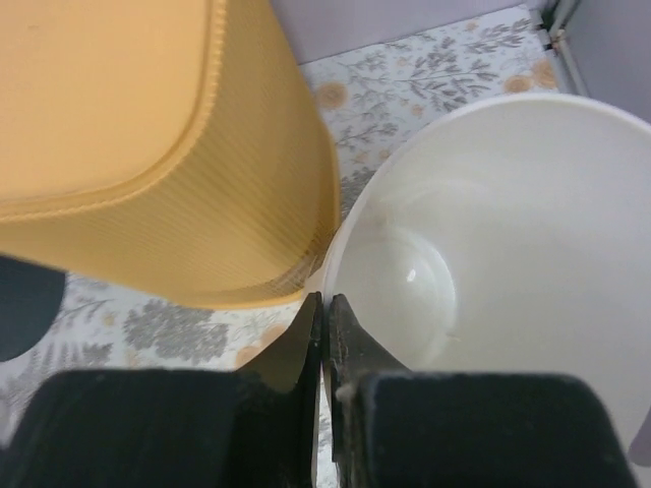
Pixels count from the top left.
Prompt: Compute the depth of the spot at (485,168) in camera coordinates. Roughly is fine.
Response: Estimated at 0.19 m.

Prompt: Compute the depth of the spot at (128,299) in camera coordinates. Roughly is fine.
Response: Estimated at 0.48 m.

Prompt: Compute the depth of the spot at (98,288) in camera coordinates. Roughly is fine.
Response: Estimated at 0.49 m.

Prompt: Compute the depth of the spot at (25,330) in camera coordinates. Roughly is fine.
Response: Estimated at 0.46 m.

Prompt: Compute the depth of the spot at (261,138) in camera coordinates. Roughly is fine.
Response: Estimated at 0.23 m.

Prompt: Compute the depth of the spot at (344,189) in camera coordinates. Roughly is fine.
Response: Estimated at 0.47 m.

